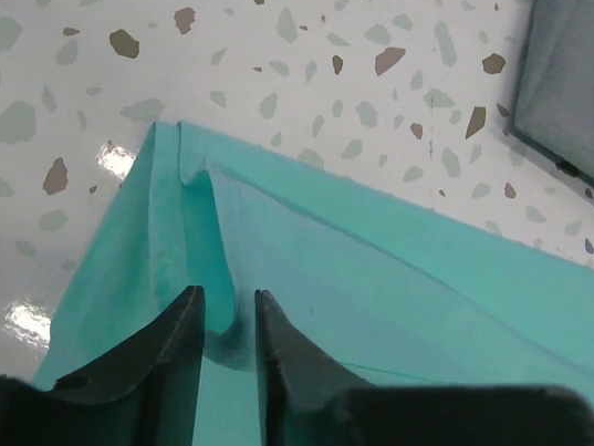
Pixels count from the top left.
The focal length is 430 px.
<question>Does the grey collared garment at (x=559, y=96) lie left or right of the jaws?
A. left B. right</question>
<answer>B.</answer>
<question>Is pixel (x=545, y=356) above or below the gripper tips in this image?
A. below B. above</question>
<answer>A.</answer>
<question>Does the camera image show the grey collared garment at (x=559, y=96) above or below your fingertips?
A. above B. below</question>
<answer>A.</answer>
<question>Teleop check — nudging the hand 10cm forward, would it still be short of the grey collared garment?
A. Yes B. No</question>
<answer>A.</answer>
